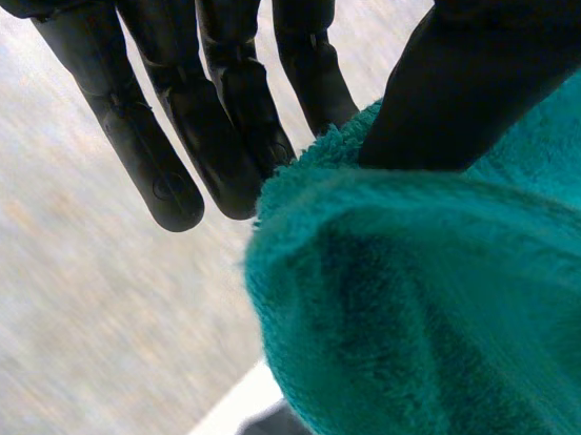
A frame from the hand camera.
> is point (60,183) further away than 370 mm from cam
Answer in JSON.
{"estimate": true}
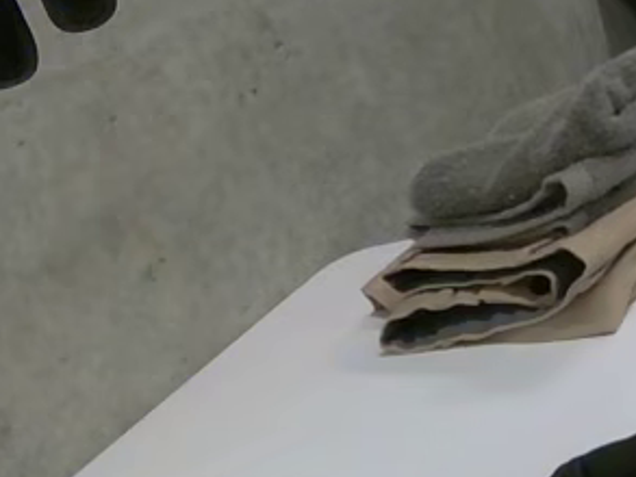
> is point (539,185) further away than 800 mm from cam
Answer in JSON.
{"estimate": false}
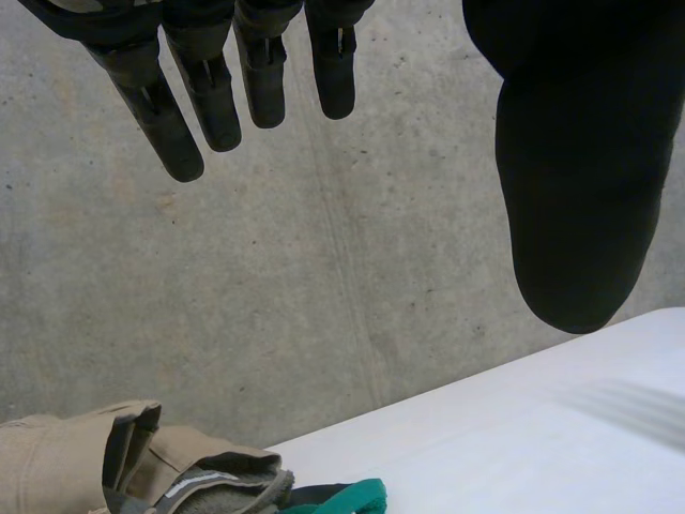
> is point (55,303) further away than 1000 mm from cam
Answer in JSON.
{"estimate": false}
